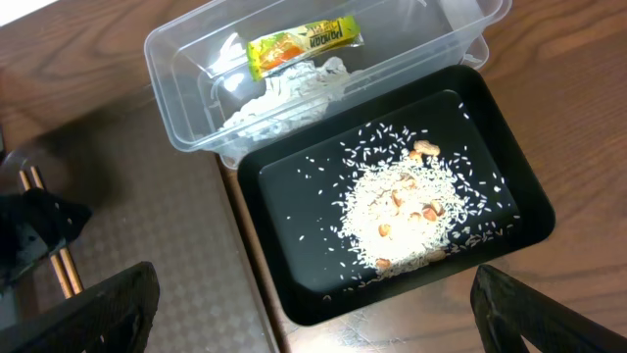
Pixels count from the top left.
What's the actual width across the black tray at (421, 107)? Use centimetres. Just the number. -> 27.5
